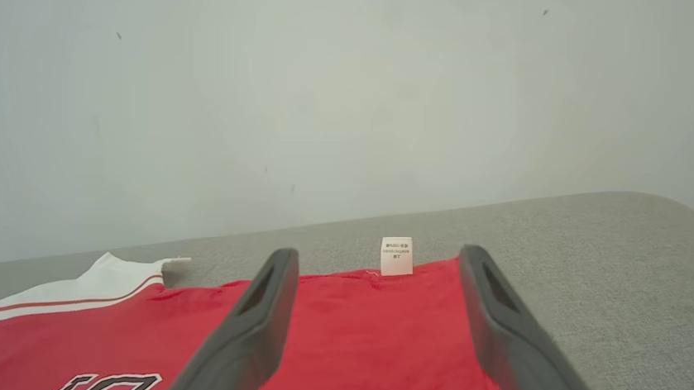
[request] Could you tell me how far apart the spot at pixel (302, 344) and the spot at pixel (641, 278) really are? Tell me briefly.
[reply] Estimated: 0.258 m.
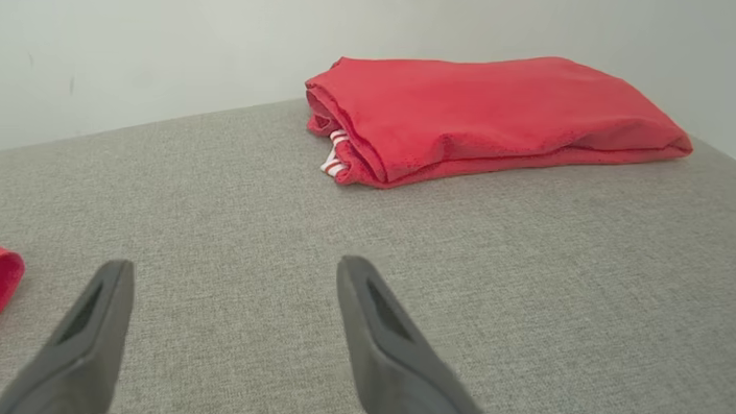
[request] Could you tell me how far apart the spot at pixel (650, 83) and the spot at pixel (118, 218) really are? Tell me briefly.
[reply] Estimated: 0.697 m.
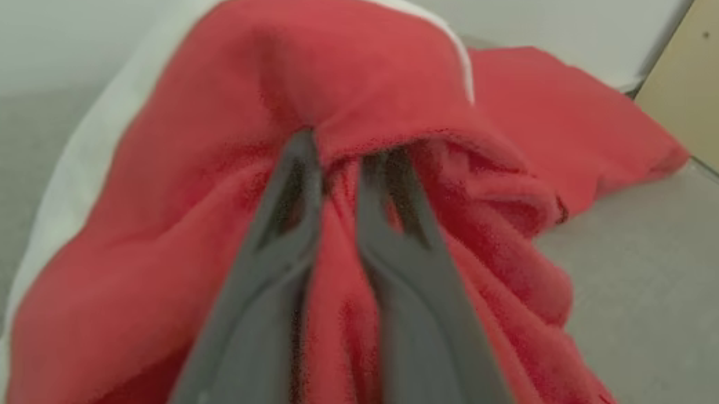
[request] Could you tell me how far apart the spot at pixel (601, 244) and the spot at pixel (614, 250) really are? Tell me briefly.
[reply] Estimated: 0.009 m.
